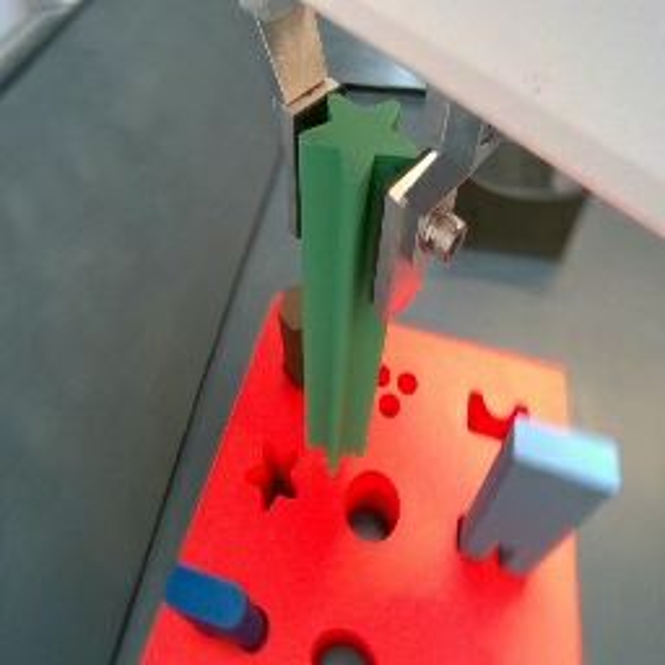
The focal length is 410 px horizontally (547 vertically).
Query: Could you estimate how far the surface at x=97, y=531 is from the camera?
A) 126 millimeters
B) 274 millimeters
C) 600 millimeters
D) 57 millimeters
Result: B)
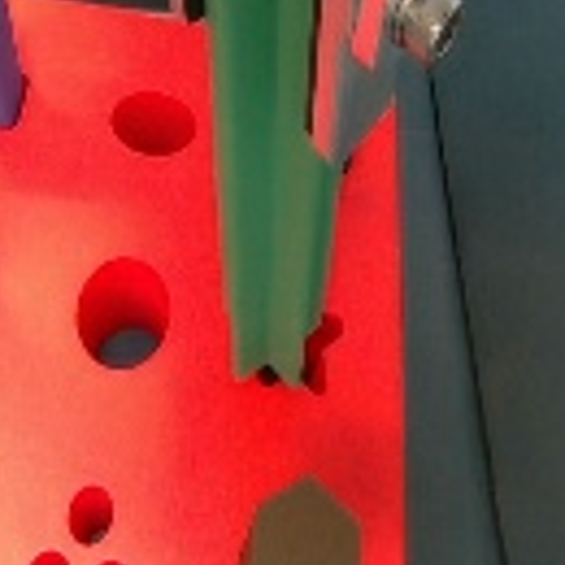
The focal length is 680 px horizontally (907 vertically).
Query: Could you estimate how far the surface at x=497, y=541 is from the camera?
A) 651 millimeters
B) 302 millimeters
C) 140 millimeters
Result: B)
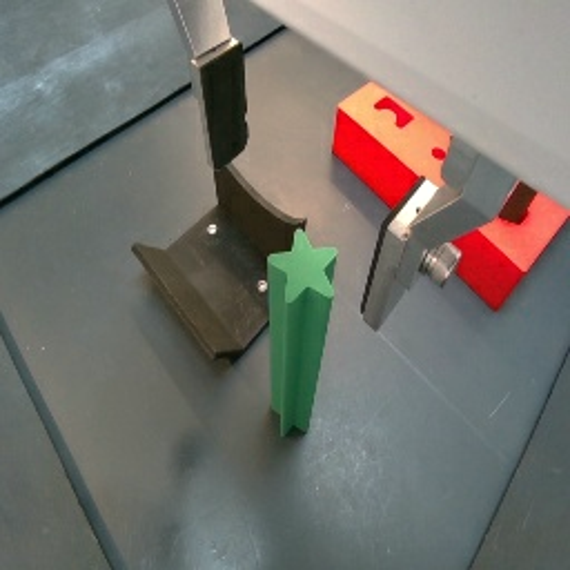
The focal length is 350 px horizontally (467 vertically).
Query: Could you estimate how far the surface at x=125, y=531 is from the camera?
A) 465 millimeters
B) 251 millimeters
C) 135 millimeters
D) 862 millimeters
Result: B)
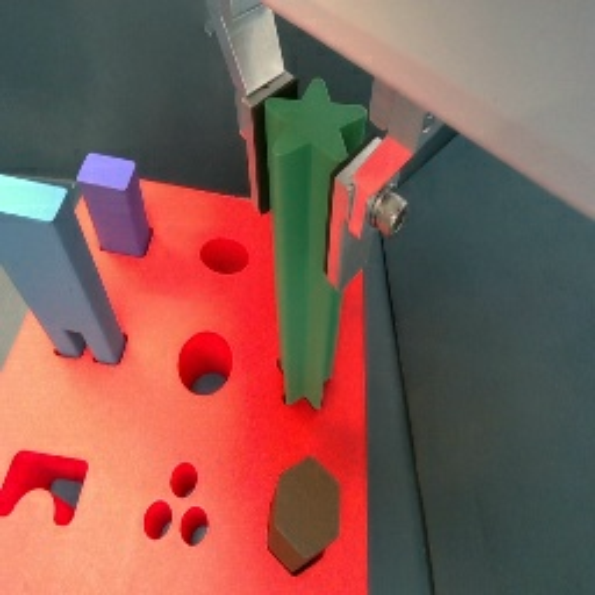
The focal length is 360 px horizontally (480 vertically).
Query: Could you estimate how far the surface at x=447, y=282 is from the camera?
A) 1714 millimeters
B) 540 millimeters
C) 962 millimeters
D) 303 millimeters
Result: D)
